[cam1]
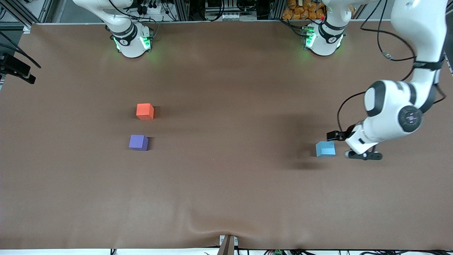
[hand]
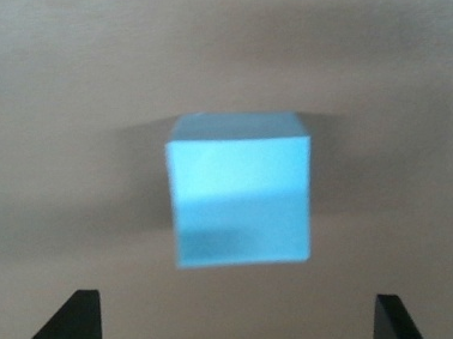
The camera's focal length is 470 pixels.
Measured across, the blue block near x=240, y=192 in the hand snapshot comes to 0.063 m.
